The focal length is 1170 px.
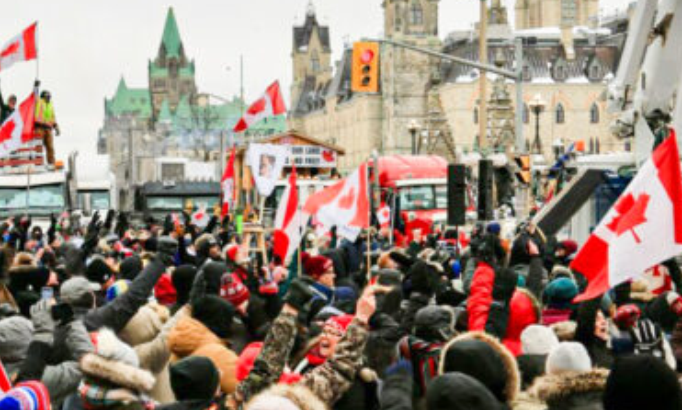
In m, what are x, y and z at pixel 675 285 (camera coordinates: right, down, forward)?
(2.88, 0.70, 10.48)

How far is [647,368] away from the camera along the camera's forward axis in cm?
390

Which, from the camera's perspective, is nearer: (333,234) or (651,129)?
(651,129)

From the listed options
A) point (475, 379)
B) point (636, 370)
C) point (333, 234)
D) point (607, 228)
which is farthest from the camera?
point (333, 234)

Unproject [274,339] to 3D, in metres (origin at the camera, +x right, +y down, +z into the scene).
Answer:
(-0.33, 0.67, 5.90)

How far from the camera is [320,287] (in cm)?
997

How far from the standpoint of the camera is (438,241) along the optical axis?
2077 cm

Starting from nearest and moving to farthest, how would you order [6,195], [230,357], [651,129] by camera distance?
[230,357]
[651,129]
[6,195]

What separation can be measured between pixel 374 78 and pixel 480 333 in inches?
882

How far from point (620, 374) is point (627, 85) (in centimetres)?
1194

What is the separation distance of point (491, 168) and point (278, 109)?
9.38 metres

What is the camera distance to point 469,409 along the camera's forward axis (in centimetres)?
461

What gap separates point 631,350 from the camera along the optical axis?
7.83 m

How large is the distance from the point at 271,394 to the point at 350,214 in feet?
30.5

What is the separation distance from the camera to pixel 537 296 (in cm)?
976

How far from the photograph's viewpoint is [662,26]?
1406 centimetres

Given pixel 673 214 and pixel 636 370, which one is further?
pixel 673 214

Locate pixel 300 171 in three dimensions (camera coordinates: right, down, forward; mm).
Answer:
(-1442, -1175, 41760)

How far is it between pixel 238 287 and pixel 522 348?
98.2 inches

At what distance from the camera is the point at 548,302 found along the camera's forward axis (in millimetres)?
8609

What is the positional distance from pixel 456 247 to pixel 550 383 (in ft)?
42.7

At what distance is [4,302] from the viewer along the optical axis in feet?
31.7

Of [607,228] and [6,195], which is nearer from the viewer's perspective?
[607,228]
